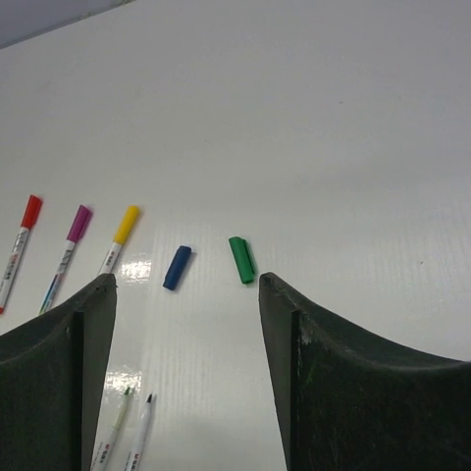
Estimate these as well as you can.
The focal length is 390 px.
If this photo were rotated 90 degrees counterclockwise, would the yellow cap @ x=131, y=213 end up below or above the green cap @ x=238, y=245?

below

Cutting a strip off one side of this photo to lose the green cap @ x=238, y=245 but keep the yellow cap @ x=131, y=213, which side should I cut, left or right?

right

